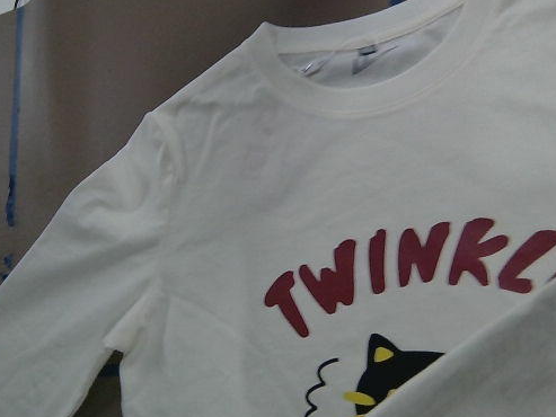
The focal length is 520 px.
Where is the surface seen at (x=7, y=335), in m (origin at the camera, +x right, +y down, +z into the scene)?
(-0.251, 0.118, 0.473)

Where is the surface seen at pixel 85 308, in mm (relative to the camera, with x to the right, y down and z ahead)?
(-169, 88, 451)

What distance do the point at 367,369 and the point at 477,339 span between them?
0.166 m

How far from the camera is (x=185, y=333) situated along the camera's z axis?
1.351ft

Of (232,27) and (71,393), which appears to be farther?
(232,27)

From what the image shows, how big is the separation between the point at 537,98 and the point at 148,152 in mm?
313

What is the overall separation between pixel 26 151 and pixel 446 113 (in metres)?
0.402

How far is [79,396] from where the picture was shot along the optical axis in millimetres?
424

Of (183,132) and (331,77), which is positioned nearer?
(331,77)

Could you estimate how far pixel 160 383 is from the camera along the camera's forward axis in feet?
1.337

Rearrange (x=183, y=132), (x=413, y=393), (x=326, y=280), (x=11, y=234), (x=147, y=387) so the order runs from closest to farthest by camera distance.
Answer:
(x=413, y=393), (x=326, y=280), (x=147, y=387), (x=183, y=132), (x=11, y=234)

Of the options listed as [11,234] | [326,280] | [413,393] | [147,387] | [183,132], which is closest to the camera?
[413,393]

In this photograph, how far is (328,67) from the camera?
42.5cm

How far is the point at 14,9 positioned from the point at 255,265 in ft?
1.389

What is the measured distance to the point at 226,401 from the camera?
0.386m

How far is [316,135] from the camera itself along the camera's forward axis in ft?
1.360

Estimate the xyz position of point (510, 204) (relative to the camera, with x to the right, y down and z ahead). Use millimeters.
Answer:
(155, -3, 352)

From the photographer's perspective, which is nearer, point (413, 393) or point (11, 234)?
point (413, 393)

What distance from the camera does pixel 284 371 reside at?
14.82 inches

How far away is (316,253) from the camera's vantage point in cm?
39.1

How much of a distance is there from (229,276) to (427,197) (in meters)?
0.162

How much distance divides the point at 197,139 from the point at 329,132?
0.118 meters

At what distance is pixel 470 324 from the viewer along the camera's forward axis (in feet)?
1.122
